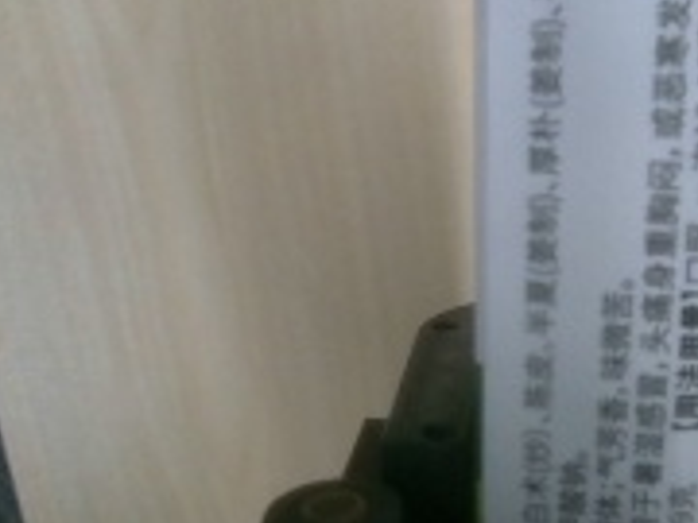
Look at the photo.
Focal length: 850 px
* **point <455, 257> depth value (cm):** 24.6
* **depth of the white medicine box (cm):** 5.7
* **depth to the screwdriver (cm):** not in view
